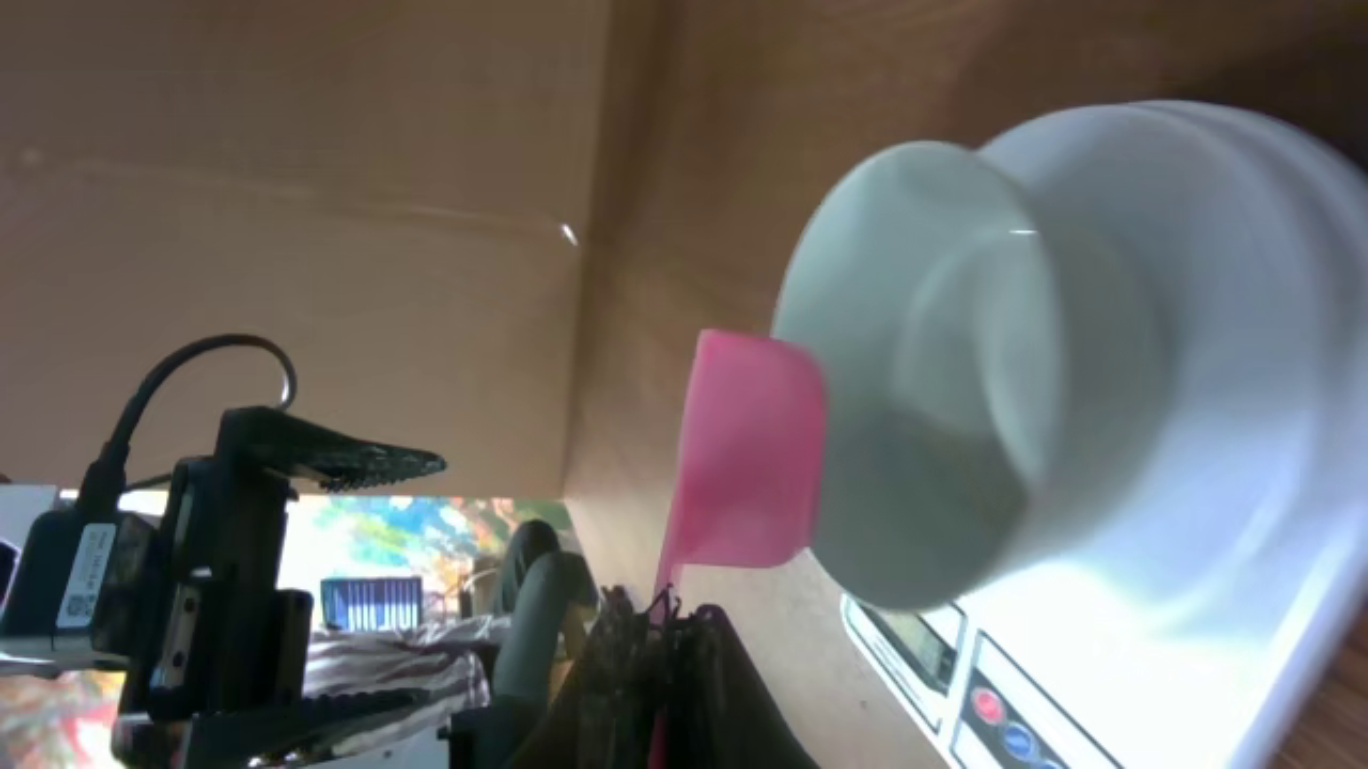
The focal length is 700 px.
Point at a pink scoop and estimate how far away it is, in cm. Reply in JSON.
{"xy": [753, 430], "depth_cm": 10.9}
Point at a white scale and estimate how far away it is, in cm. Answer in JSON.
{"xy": [1133, 658], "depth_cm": 17.8}
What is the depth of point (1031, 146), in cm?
19.5
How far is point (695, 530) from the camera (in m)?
0.107
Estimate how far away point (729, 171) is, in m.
0.505
